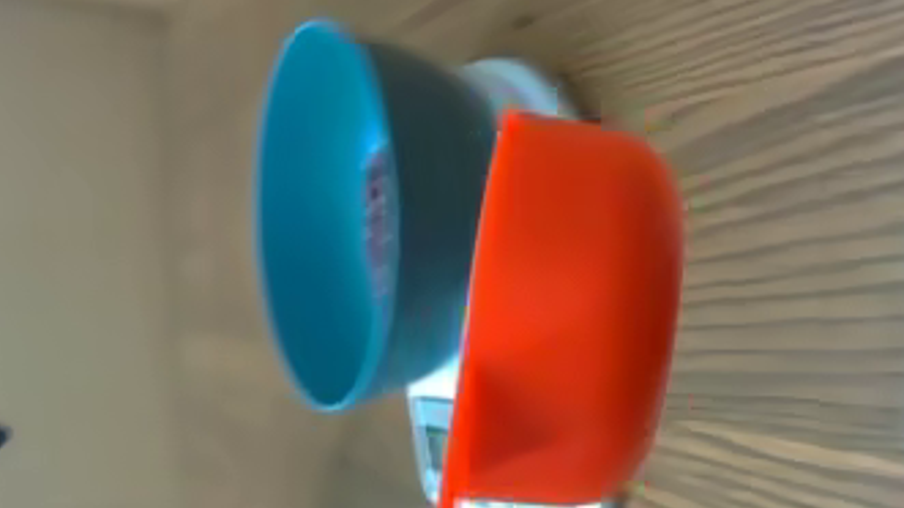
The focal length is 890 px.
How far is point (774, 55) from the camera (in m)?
0.294
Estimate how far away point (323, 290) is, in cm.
46.0
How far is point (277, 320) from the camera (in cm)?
44.8
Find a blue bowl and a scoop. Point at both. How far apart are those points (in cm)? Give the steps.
Blue bowl: at (334, 236), depth ≈ 46.6 cm
Scoop: at (574, 274), depth ≈ 12.5 cm
Offset in the image plane ≈ 9.8 cm
Depth offset = 46.6 - 12.5 = 34.1 cm
Straight-line distance = √(offset in the image plane² + depth offset²) = √(9.8² + 34.1²) = 35.5 cm
